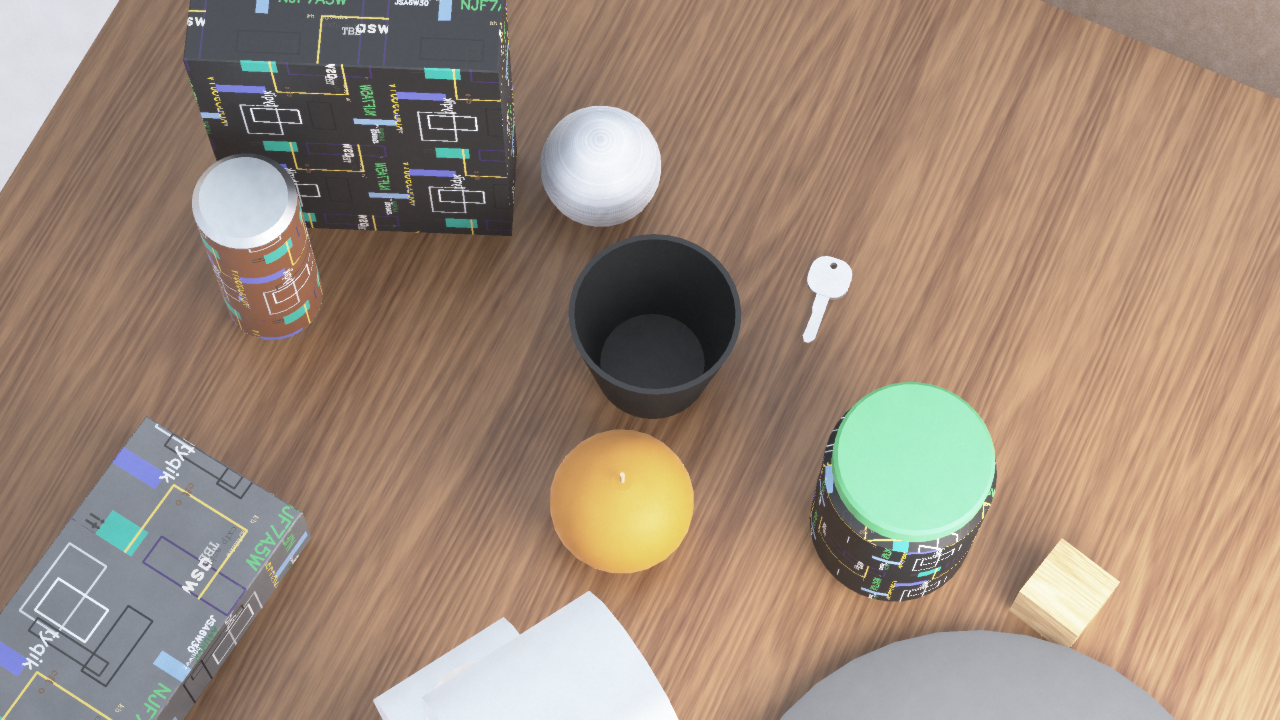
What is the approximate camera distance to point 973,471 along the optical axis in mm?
1250

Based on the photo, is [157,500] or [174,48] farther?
[174,48]

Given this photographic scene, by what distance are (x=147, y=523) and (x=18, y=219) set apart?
218 millimetres

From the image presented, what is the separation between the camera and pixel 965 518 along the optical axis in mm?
1243

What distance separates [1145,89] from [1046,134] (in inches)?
2.58

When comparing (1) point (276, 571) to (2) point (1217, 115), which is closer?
(1) point (276, 571)

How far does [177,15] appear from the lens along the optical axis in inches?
57.70

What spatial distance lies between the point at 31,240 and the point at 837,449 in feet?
1.570

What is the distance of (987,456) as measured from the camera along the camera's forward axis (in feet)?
4.112

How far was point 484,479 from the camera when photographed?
1.368 meters

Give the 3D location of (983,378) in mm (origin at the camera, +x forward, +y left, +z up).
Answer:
(1392, -189, -10)

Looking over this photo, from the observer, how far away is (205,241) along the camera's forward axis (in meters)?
1.289

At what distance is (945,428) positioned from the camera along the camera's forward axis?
1258 mm

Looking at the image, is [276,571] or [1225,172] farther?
[1225,172]

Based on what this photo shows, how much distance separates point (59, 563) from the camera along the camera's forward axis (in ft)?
4.265

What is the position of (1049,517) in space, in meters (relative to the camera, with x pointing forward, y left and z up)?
(1.364, -0.220, -0.085)

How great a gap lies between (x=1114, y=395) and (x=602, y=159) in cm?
30.9
